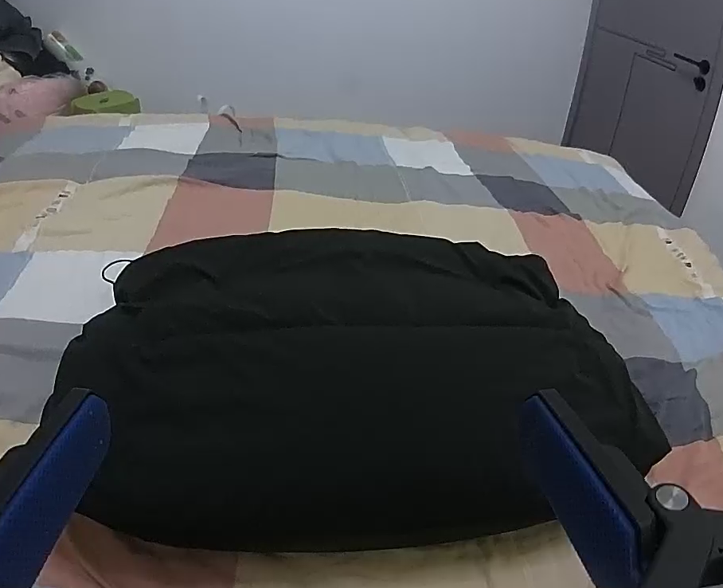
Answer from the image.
Q1. At what distance from the camera does point (463,74) appear?
A1. about 202.8 cm

Q2. Between point (453,398) and point (582,136), which is nearer the lens?
A2. point (453,398)

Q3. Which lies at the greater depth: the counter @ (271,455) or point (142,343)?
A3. not visible

Q4. In three-dimensional space, how far apart are point (466,136) and the bed @ (213,209)?
A4. about 73.5 cm

